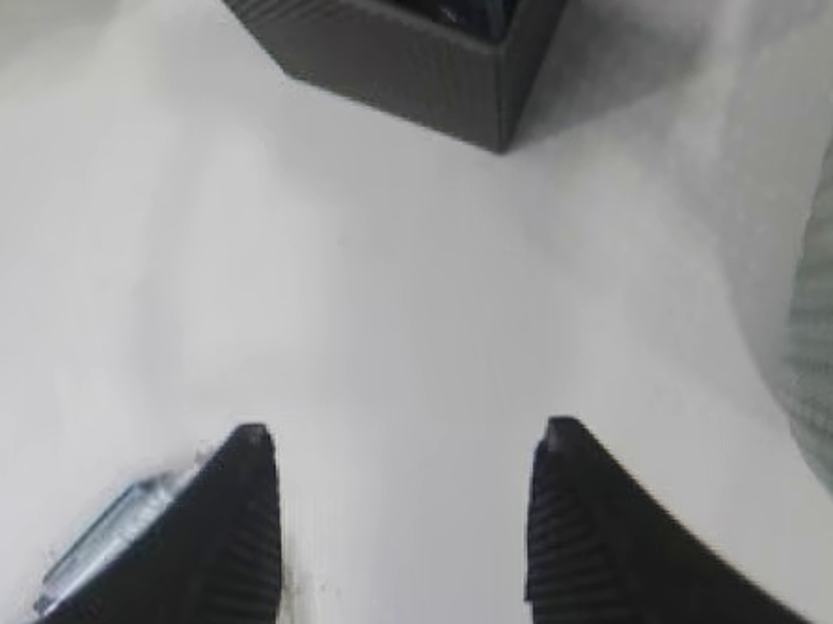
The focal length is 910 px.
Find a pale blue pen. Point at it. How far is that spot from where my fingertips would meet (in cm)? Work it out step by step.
Where the fingertips would meet: pixel (396, 446), depth ≈ 12.1 cm
Pale blue pen: pixel (114, 529), depth ≈ 26.2 cm
Forward = object depth - fingertip depth = 26.2 - 12.1 = 14.1 cm
Right of the fingertips ≈ -8.2 cm
Down from the fingertips ≈ 5.3 cm
Distance = √(forward² + right² + down²) = √(14.1² + (-8.2)² + 5.3²) = 17.2 cm
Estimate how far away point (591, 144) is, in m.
0.263
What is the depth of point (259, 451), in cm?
10.4
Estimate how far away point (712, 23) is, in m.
0.262
